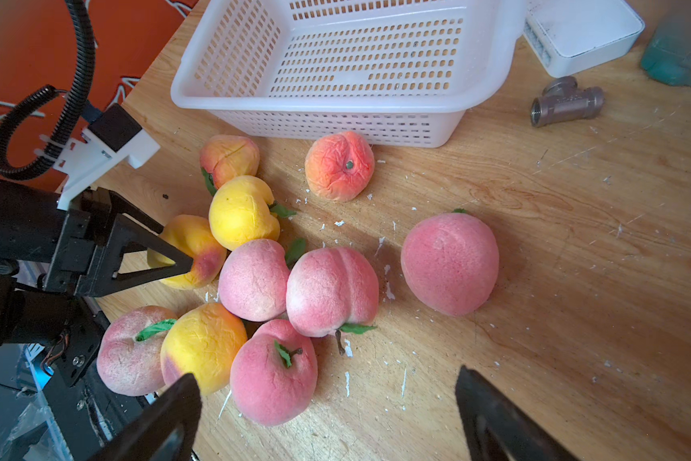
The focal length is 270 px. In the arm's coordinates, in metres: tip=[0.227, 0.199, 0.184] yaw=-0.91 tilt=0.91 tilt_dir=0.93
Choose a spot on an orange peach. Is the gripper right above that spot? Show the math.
Orange peach: at (341, 158)
Going straight down, the gripper lands at: (392, 368)
Error right in the picture ≈ -0.024 m
Error up in the picture ≈ 0.172 m
Picture right, in the arm's axes = (cos(yaw), sin(yaw)) = (cos(-0.91), sin(-0.91)) = (0.614, -0.790)
Picture up, in the arm's axes = (-sin(yaw), cos(yaw)) = (0.790, 0.614)
Move = error right × picture right + error up × picture up = -0.024 × (0.614, -0.790) + 0.172 × (0.790, 0.614) = (0.121, 0.125) m
Target = tip + move = (0.227, 0.199) + (0.121, 0.125) = (0.348, 0.324) m
Distance to move = √(0.121² + 0.125²) = 0.174 m
Lined up (within 0.02 m)? 0.174 ≥ 0.02, so no
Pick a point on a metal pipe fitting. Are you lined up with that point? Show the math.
Metal pipe fitting: at (563, 102)
Going straight down, the gripper lands at: (392, 368)
Error right in the picture ≈ 0.177 m
Error up in the picture ≈ 0.208 m
Picture right, in the arm's axes = (cos(yaw), sin(yaw)) = (cos(-0.91), sin(-0.91)) = (0.614, -0.790)
Picture up, in the arm's axes = (-sin(yaw), cos(yaw)) = (0.790, 0.614)
Move = error right × picture right + error up × picture up = 0.177 × (0.614, -0.790) + 0.208 × (0.790, 0.614) = (0.273, -0.012) m
Target = tip + move = (0.227, 0.199) + (0.273, -0.012) = (0.500, 0.187) m
Distance to move = √(0.273² + (-0.012)²) = 0.273 m
Lined up (within 0.02 m)? 0.273 ≥ 0.02, so no
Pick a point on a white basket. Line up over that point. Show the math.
White basket: at (298, 67)
Going straight down, the gripper lands at: (392, 368)
Error right in the picture ≈ -0.104 m
Error up in the picture ≈ 0.382 m
Picture right, in the arm's axes = (cos(yaw), sin(yaw)) = (cos(-0.91), sin(-0.91)) = (0.614, -0.790)
Picture up, in the arm's axes = (-sin(yaw), cos(yaw)) = (0.790, 0.614)
Move = error right × picture right + error up × picture up = -0.104 × (0.614, -0.790) + 0.382 × (0.790, 0.614) = (0.238, 0.317) m
Target = tip + move = (0.227, 0.199) + (0.238, 0.317) = (0.465, 0.516) m
Distance to move = √(0.238² + 0.317²) = 0.396 m
Lined up to begin with (within 0.02 m)? 0.396 ≥ 0.02, so no
